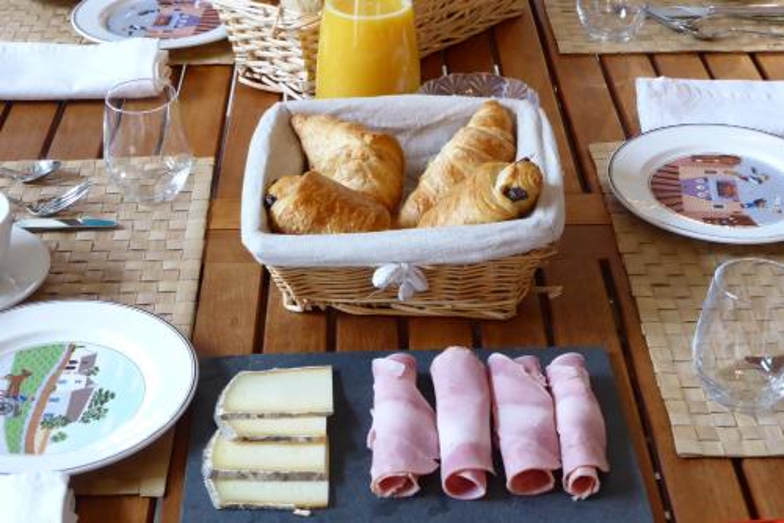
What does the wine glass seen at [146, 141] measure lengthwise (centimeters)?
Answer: 11.3
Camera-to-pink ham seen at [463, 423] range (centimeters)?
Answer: 103.9
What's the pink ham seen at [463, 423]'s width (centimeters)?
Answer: 3.6
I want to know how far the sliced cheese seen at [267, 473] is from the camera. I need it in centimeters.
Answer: 102.4
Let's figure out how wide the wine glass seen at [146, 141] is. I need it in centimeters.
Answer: 7.5
